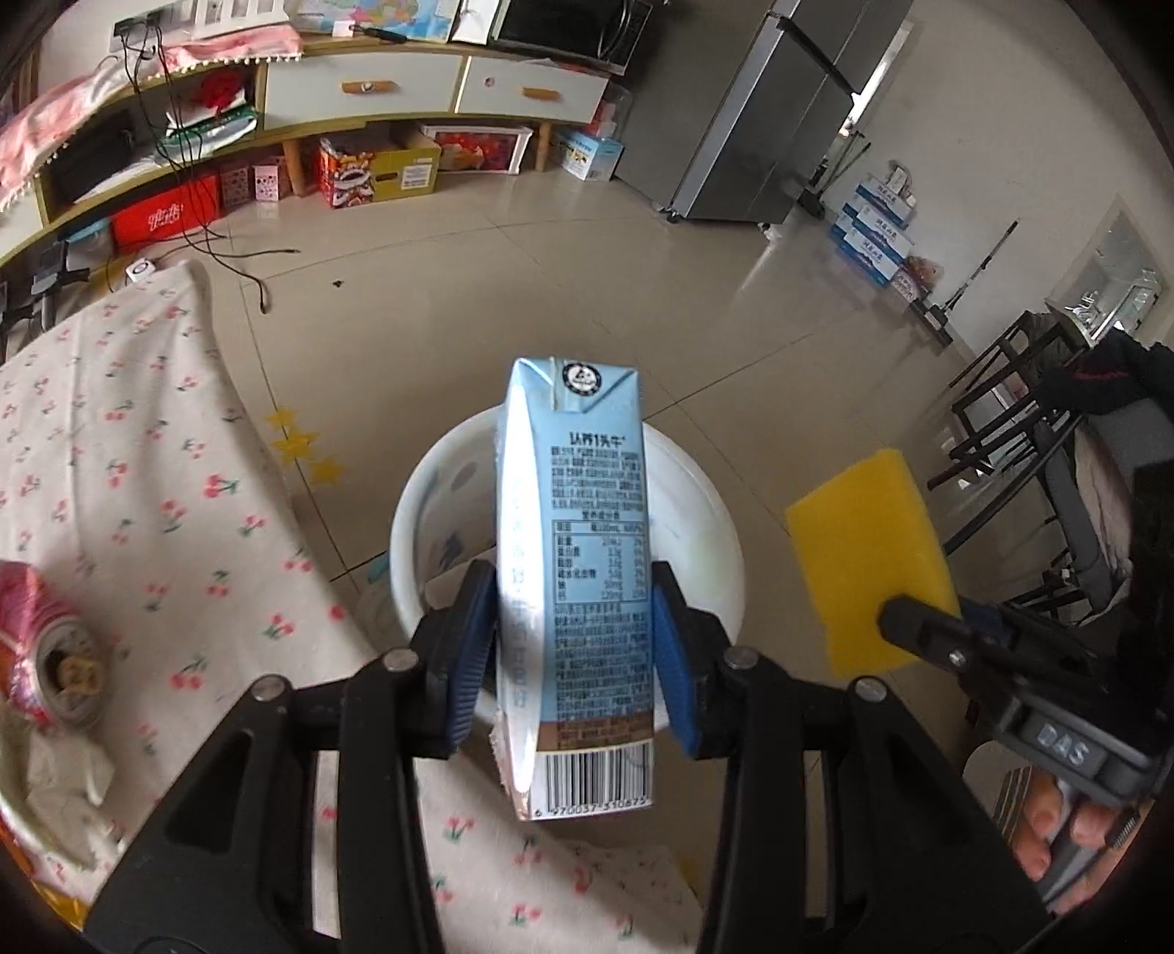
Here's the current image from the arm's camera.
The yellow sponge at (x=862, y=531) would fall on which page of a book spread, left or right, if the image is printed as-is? Right
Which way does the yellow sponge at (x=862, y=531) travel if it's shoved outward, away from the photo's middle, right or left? Right
